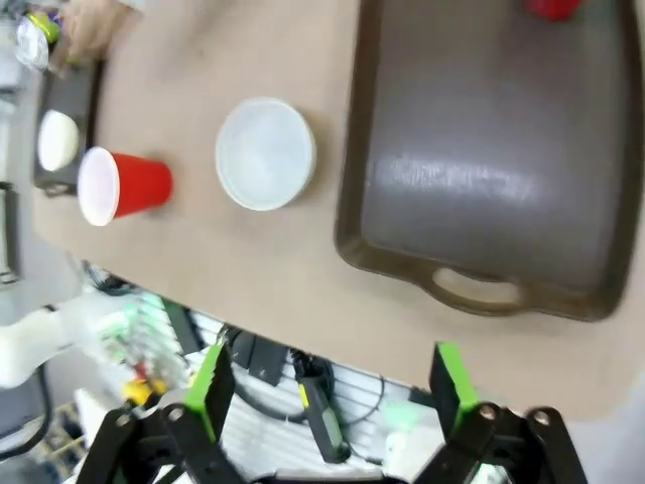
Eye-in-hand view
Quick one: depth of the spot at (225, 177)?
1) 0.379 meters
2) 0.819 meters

1) 0.379 meters

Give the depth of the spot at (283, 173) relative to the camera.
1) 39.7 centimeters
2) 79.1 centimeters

1) 39.7 centimeters

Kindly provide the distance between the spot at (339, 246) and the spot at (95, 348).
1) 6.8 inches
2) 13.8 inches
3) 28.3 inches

3) 28.3 inches

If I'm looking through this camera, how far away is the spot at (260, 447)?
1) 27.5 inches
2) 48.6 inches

1) 27.5 inches

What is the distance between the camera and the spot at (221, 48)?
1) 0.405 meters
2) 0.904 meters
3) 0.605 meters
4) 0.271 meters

1) 0.405 meters

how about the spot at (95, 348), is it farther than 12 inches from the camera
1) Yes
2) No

1) Yes

